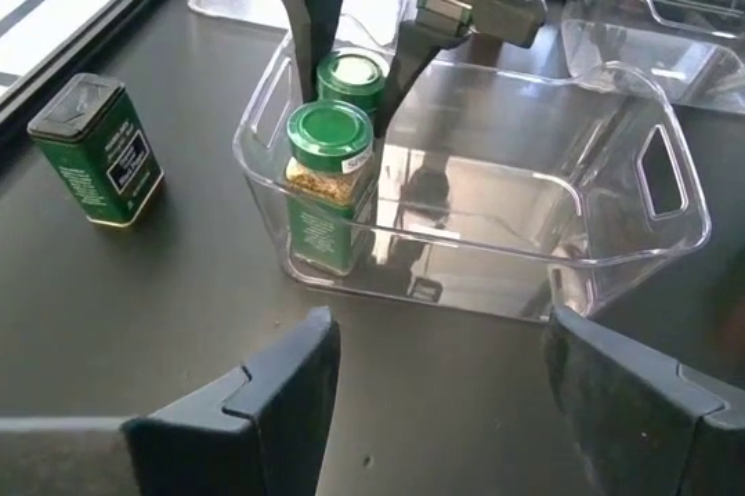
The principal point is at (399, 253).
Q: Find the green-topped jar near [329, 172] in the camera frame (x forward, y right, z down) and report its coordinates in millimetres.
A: (232, -36, -42)
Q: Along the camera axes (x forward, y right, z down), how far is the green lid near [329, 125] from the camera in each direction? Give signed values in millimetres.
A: (233, -36, -67)
